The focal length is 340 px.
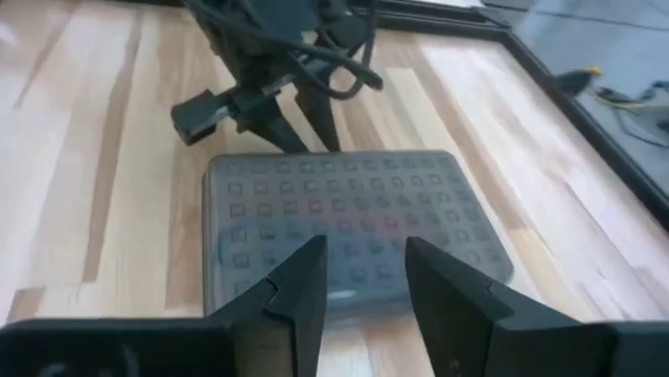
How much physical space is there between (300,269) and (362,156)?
200 millimetres

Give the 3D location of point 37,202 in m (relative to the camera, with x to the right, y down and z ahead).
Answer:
(-0.224, 0.009, 0.252)

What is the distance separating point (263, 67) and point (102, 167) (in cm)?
15.9

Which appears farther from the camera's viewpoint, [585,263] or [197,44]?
[197,44]

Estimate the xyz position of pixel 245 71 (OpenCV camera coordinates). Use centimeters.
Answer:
(-7.2, -9.5, 27.1)

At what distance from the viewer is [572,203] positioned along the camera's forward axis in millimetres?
393

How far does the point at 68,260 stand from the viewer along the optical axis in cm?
23.3

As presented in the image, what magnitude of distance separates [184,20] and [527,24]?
3.48 meters

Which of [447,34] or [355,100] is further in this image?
[447,34]

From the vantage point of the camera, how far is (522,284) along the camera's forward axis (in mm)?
307

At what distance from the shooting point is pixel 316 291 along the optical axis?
3.16 inches

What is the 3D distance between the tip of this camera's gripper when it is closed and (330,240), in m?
0.11

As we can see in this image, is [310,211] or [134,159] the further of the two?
[134,159]

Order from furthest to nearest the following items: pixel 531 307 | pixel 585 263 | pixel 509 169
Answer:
1. pixel 509 169
2. pixel 585 263
3. pixel 531 307

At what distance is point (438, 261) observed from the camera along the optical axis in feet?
0.28

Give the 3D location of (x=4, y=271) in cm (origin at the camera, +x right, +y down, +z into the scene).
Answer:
(-21.7, 5.3, 22.1)

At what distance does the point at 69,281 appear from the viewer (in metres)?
0.23

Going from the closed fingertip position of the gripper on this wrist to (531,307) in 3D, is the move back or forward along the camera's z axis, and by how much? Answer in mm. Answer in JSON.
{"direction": "back", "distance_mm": 47}

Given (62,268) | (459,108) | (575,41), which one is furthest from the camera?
(575,41)

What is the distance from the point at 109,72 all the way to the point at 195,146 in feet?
0.45

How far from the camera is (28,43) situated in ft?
1.15

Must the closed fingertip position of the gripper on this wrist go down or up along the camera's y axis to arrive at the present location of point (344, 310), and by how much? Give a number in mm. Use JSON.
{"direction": "down", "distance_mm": 51}

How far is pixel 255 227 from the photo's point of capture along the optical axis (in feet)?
0.70

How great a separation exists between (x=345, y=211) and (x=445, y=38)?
474 mm

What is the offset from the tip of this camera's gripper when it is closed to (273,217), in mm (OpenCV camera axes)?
(-51, -1, 112)

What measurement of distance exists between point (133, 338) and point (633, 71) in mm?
4021

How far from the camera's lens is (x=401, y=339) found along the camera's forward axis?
9.91 inches
